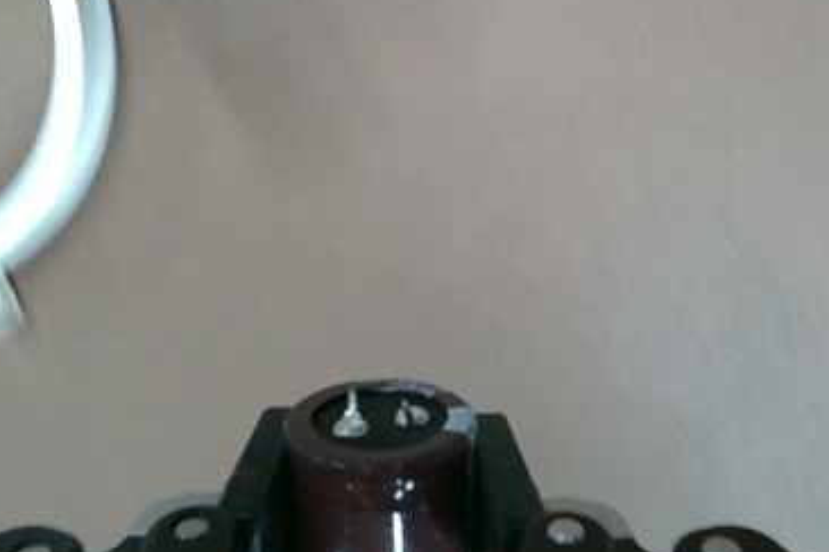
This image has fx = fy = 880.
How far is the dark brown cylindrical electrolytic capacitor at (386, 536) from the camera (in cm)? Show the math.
True span ≈ 2.7 cm
Edge pixels: (295, 536), (467, 536)
Span in the image = 467 - 295 = 172 px
Distance from the camera = focal length · true span / span in the image = 880 · 2.7 / 172 = 13.8 cm
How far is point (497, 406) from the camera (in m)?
0.290
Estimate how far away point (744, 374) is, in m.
0.284
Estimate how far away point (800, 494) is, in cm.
29.2
